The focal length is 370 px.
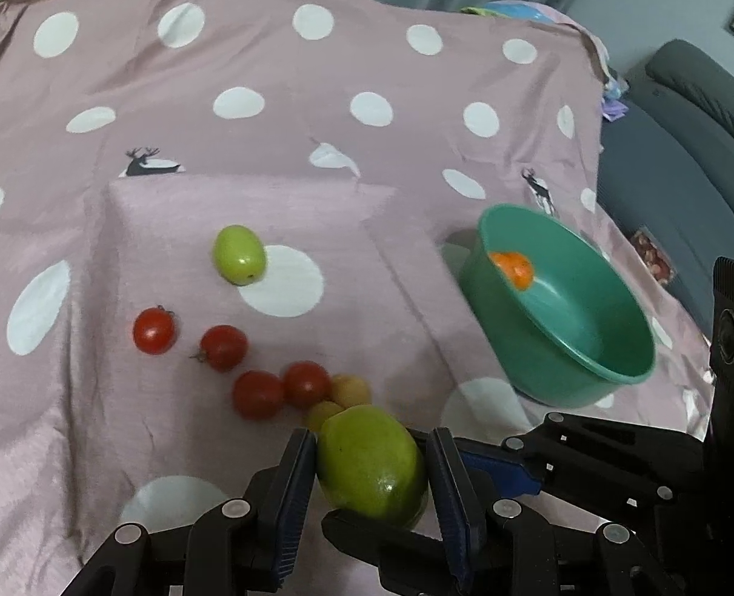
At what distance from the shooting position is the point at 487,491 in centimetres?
8.2

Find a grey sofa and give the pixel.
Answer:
[728,128]

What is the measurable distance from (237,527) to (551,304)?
0.40 metres

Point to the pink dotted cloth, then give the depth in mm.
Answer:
(256, 140), 399 mm

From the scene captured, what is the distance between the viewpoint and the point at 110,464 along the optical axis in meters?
0.15

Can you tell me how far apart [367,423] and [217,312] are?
0.556 ft

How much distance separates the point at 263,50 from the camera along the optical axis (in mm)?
446

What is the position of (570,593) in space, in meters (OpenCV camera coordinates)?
(0.047, 0.065, 0.055)

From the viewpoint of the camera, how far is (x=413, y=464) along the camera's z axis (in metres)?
0.11

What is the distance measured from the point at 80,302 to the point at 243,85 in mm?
401

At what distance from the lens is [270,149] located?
393 millimetres

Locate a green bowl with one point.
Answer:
[613,370]

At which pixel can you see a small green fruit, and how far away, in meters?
(239, 254), 0.248 meters

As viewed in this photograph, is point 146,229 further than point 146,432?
Yes

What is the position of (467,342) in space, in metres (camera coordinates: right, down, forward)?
(0.073, 0.032, 0.263)

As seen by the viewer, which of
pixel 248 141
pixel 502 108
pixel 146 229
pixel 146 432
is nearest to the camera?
pixel 146 432

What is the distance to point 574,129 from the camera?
0.61 m

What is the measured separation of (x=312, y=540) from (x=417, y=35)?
0.71m

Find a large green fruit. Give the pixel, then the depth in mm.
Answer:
(371, 467), 101 mm

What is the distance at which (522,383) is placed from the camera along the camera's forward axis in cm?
26.1

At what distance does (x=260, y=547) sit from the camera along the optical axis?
2.53 inches

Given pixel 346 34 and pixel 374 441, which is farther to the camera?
pixel 346 34
